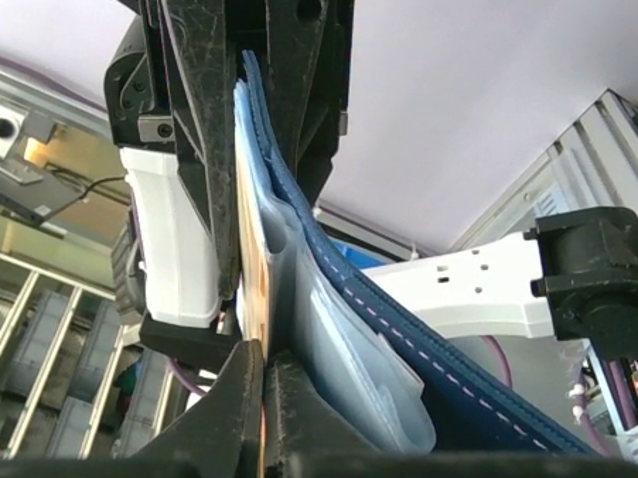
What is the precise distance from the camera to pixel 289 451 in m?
0.077

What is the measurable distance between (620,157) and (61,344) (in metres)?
3.871

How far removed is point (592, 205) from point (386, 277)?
286 mm

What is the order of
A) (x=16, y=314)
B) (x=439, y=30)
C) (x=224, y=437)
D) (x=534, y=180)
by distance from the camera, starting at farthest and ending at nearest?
(x=16, y=314), (x=534, y=180), (x=439, y=30), (x=224, y=437)

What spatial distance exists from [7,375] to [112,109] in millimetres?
3911

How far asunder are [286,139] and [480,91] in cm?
55.6

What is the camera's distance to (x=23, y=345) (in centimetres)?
376.1

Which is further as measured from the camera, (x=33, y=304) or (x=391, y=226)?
(x=33, y=304)

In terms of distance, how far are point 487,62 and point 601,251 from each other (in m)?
0.321

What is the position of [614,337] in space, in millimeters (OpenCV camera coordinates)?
(195, 66, 414)

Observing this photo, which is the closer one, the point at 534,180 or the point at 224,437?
the point at 224,437

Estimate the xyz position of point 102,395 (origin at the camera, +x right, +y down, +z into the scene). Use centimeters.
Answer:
(-137.0, 98.8, 372.0)

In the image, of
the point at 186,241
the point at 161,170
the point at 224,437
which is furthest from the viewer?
the point at 186,241

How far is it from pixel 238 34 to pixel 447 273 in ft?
0.977

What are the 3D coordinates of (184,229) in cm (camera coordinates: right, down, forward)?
(-8.1, -0.5, 36.5)

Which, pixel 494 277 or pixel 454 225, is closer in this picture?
pixel 494 277

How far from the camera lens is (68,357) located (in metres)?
3.835

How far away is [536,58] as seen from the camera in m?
0.663

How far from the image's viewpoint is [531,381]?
598 millimetres

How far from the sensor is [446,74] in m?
0.673

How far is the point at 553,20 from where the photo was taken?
636 millimetres

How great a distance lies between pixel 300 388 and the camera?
0.107 meters

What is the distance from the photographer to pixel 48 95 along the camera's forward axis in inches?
26.09
